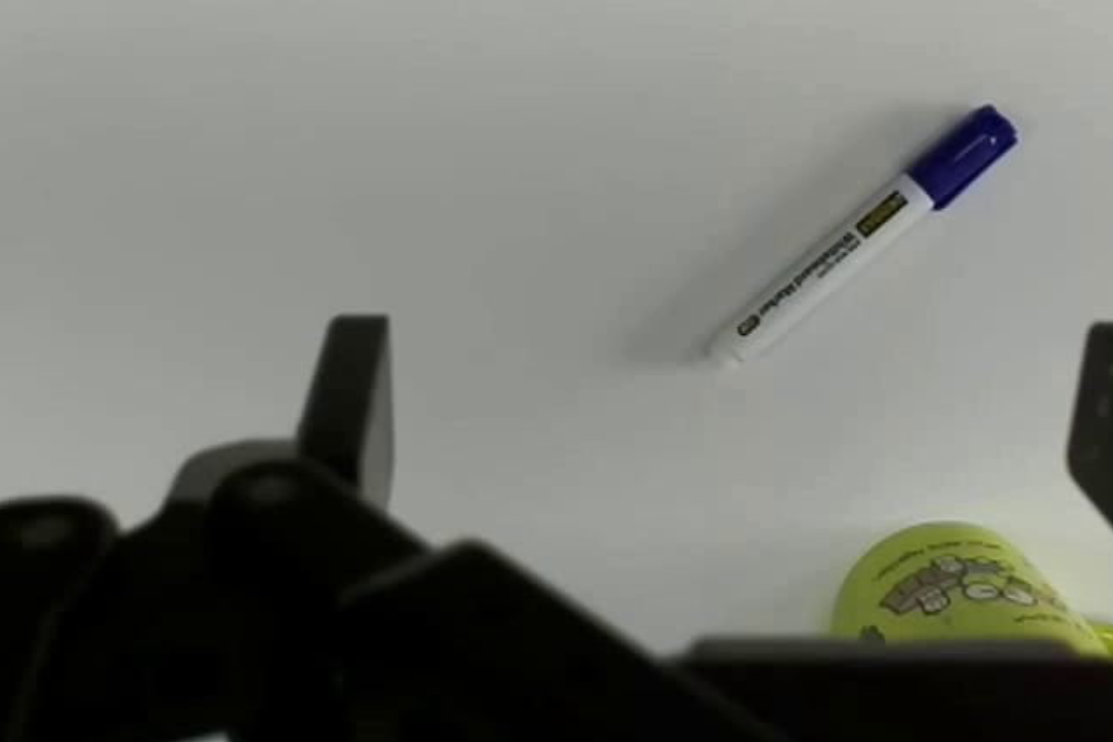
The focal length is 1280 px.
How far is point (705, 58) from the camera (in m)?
0.453
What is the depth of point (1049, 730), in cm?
8.8
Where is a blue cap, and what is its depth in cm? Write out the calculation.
Location: (978, 141)
Opposite edges: (923, 190), (1003, 118)
Size in the image = sqrt((1003 - 923)^2 + (190 - 118)^2) = 108 px
Actual size: about 3.7 cm
Depth = focal length * actual size / size in the image = 1280 * 3.7 / 108 = 43.9 cm
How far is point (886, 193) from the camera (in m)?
0.454
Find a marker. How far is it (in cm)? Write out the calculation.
Location: (924, 188)
Opposite edges: (719, 363), (1005, 119)
Size in the image = sqrt((1005 - 719)^2 + (363 - 119)^2) = 376 px
Actual size: about 13.2 cm
Depth = focal length * actual size / size in the image = 1280 * 13.2 / 376 = 44.9 cm
